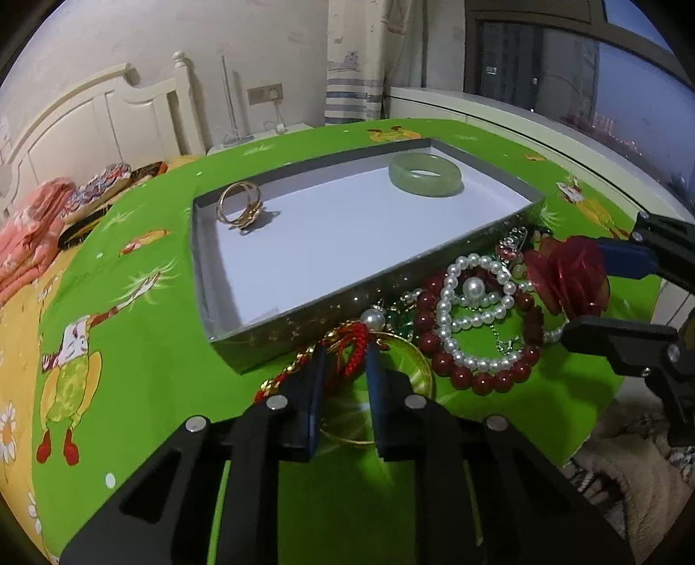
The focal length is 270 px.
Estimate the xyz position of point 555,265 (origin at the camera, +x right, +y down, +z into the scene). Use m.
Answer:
(0.077, -0.008, 0.076)

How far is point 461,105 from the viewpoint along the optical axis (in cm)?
52.6

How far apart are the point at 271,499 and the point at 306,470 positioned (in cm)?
5.8

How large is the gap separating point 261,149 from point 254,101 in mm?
983

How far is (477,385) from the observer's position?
111 millimetres

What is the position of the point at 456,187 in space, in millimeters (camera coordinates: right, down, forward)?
(110, -99, 239)

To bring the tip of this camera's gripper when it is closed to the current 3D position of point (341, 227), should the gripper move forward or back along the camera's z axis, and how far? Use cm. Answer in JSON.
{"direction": "forward", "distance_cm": 7.8}

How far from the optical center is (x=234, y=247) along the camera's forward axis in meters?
0.199

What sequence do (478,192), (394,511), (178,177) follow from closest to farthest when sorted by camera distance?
1. (394,511)
2. (478,192)
3. (178,177)

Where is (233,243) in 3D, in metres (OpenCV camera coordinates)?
(-0.092, -0.035, 0.203)

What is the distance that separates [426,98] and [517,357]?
80.5 cm

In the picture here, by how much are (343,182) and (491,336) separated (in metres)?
0.205

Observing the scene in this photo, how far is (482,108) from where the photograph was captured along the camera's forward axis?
472mm

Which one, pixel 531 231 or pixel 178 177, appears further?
pixel 178 177

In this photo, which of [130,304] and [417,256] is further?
[130,304]

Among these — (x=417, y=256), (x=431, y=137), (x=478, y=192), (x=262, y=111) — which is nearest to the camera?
(x=417, y=256)

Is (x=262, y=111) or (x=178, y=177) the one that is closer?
(x=178, y=177)

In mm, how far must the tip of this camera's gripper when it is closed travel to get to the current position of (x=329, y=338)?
12

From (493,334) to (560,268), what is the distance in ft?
0.232

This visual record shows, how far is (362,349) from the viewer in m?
0.123

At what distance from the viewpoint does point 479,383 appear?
111 mm

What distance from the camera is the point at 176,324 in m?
0.151

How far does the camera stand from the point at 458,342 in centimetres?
13.4

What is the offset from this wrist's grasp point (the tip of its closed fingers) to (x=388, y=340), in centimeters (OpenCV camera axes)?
(2.2, -0.7, 0.5)

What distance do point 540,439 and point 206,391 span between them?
6.85 inches

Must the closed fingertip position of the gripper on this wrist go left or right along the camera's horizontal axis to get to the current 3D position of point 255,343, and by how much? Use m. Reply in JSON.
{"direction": "left", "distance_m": 0.042}

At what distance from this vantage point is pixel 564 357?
0.388 ft
